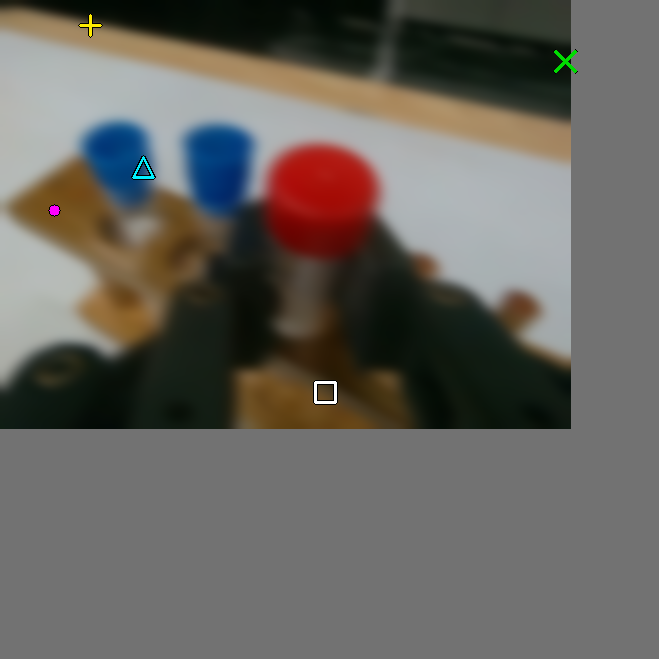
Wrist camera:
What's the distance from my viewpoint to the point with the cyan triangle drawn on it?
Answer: 9.6 cm
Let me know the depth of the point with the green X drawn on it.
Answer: 173.1 cm
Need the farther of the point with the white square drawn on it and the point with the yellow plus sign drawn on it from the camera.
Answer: The point with the yellow plus sign drawn on it
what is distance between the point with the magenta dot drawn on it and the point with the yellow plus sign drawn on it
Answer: 47.8 cm
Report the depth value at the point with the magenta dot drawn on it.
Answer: 12.6 cm
